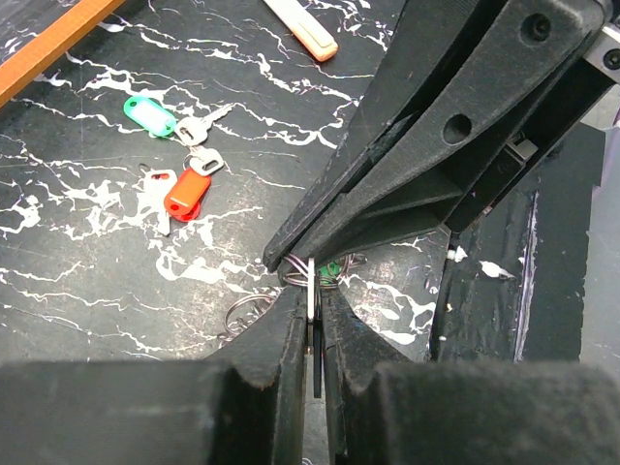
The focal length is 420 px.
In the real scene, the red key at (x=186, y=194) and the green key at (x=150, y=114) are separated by 0.079 m, point to point.
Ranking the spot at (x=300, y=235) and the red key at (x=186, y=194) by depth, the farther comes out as the red key at (x=186, y=194).
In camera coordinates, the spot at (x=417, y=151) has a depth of 0.131 m.
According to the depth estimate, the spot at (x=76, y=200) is 0.320 m from the camera.
